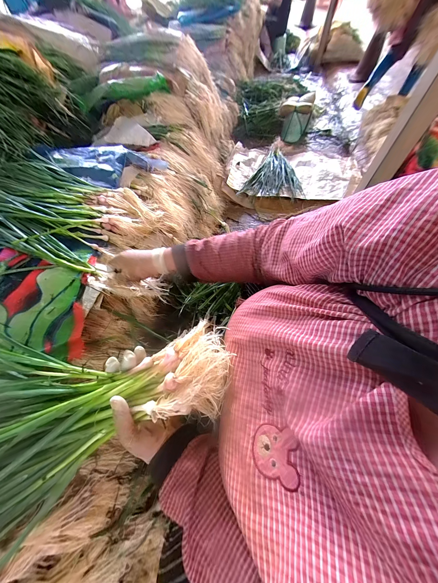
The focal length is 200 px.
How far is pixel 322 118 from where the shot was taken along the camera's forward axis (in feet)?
5.30

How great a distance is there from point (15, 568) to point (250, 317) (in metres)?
0.49

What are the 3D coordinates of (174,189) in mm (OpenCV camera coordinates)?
(-171, -395, 776)

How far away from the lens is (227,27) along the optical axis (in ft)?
4.23

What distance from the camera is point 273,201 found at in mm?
1263

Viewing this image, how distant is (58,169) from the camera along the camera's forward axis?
0.62 meters

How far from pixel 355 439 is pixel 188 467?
0.710 ft

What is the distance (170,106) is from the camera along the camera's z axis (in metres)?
0.89

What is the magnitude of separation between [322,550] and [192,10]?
229.1 centimetres

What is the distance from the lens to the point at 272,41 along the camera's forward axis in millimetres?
1709

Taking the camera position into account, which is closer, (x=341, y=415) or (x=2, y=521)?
(x=341, y=415)

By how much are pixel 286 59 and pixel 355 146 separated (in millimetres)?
1182

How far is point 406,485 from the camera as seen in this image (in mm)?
128

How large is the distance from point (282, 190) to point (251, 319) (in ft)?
3.86

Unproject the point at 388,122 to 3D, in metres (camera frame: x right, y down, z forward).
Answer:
(1.057, -1.059, 1.259)

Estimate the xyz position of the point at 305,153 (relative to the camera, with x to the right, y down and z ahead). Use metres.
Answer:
(0.591, -0.938, 1.371)

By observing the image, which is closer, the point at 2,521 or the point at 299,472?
the point at 299,472

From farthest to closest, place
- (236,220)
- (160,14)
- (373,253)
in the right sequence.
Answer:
(160,14) → (236,220) → (373,253)

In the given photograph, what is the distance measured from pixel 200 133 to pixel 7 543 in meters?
1.34

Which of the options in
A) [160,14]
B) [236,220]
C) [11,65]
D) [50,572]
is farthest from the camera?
[160,14]

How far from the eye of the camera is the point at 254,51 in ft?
5.34

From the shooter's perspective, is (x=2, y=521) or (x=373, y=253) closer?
(x=373, y=253)

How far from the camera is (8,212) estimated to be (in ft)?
1.67
